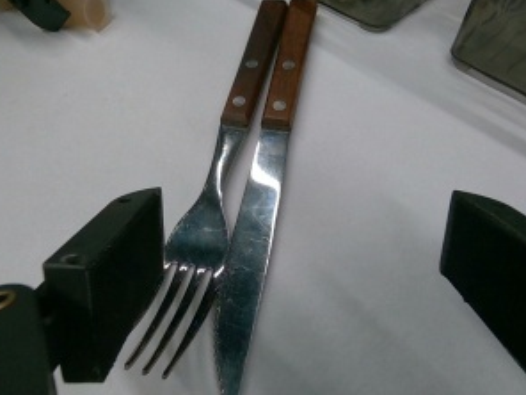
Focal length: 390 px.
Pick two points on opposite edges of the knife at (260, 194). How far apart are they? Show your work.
Actual size ≈ 1.3 cm
Opposite edges: (245, 191), (278, 198)
Apparent size = √((278 − 245)² + (198 − 191)²) = 34 px
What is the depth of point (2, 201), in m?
0.156
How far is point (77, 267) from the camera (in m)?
0.061
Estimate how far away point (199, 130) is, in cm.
17.5
